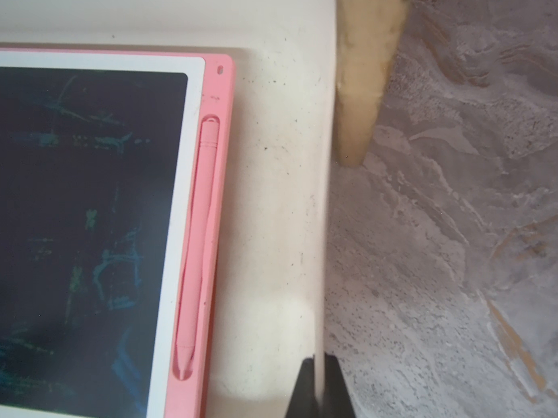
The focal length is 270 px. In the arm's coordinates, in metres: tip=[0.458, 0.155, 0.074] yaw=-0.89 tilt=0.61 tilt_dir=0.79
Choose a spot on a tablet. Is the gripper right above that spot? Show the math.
Tablet: pixel (68, 137)
Going straight down, the gripper lands at: (325, 332)
Gap right in the image ≈ -0.136 m
Gap up in the image ≈ 0.096 m
Image right, in the arm's axes = (cos(yaw), sin(yaw)) = (cos(-0.89), sin(-0.89)) = (0.629, -0.777)
Image up, in the arm's axes = (-sin(yaw), cos(yaw)) = (0.777, 0.629)
Move = gap right · image right + gap up · image up = -0.136 · (0.629, -0.777) + 0.096 · (0.777, 0.629) = (-0.011, 0.166) m
New position = tip + move = (0.458, 0.155) + (-0.011, 0.166) = (0.447, 0.321) m
Length of the move = √((-0.011)² + 0.166²) = 0.166 m
Lined up (within 0.02 m)? 0.166 ≥ 0.02, so no
